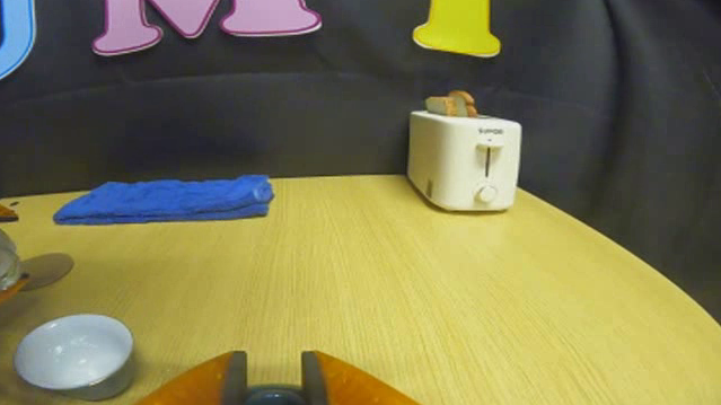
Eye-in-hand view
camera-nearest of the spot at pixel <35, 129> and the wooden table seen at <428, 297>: The wooden table seen at <428, 297>.
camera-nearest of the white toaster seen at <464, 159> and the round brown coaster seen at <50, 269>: The round brown coaster.
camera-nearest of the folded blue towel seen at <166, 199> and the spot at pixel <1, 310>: The spot at pixel <1, 310>.
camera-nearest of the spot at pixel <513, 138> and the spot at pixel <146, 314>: The spot at pixel <146, 314>.
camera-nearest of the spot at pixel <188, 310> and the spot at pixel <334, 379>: The spot at pixel <334, 379>.
